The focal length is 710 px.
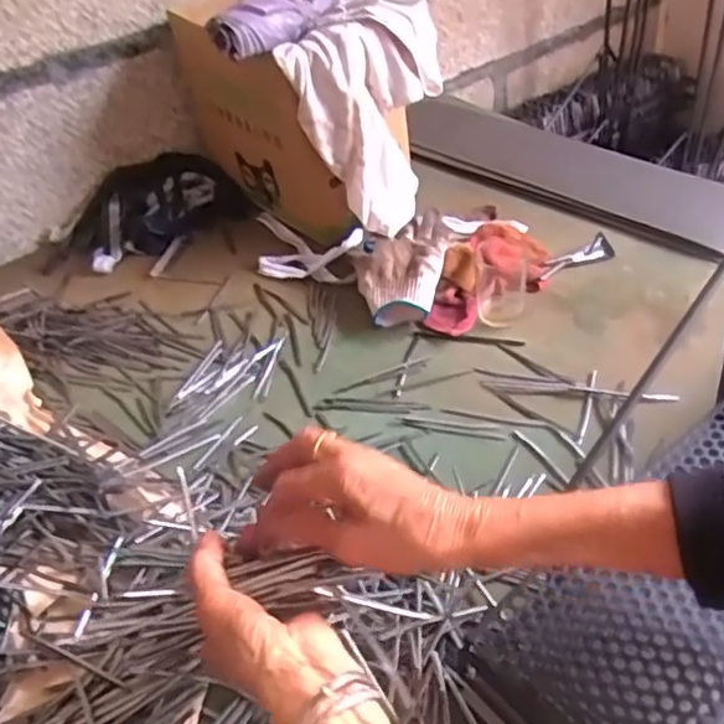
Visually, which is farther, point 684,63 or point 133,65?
point 684,63

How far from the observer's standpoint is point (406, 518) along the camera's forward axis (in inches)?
15.16

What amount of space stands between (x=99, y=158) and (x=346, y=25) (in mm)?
453

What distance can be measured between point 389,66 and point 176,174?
39.4 centimetres

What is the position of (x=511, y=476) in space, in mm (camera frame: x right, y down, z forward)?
(134, 103, 621)

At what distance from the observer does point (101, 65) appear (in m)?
1.037

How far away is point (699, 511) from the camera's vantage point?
1.132 feet

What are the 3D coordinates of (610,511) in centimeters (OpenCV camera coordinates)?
(13.4, 8.0, 36.5)

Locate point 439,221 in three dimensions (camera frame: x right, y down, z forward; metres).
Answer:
(0.096, -0.172, 0.877)

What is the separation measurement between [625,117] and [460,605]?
4.772 ft

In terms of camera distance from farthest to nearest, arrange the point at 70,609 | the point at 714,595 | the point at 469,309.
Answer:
the point at 469,309
the point at 70,609
the point at 714,595

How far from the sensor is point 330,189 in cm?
100.9

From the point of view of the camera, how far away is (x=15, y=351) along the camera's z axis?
2.667ft

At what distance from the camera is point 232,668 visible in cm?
38.7

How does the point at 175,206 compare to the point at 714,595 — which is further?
the point at 175,206

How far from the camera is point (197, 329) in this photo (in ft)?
2.839

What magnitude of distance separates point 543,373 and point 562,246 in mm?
300

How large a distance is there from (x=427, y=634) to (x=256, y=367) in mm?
386

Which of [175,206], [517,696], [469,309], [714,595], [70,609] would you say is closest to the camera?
[714,595]

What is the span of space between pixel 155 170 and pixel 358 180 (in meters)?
0.370

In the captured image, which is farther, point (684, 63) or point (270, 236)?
point (684, 63)

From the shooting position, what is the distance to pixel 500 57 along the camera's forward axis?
146.4 centimetres

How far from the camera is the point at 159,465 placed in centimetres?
69.3
